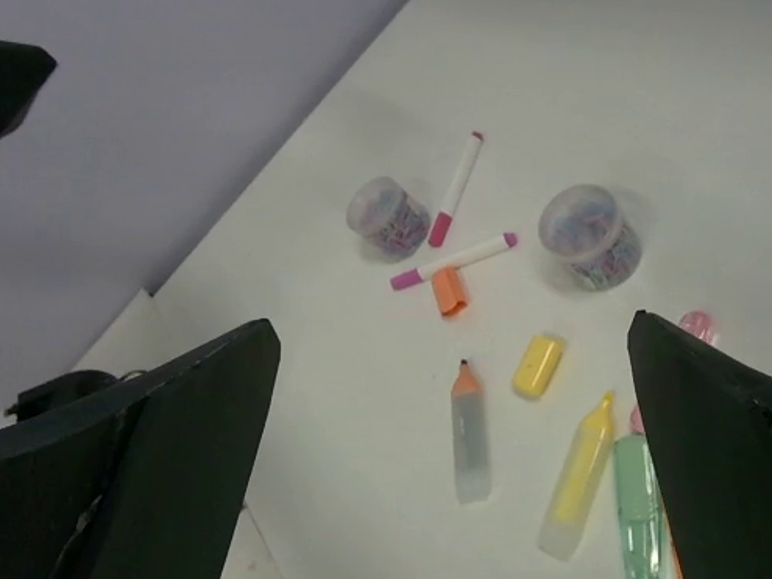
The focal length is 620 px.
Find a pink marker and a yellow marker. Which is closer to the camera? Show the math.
Pink marker: pixel (468, 158), depth ≈ 59.0 cm
Yellow marker: pixel (587, 459), depth ≈ 37.9 cm
Comparison: 37.9 < 59.0
Answer: yellow marker
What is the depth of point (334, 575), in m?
0.44
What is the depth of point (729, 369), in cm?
10.4
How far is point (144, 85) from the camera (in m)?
0.69
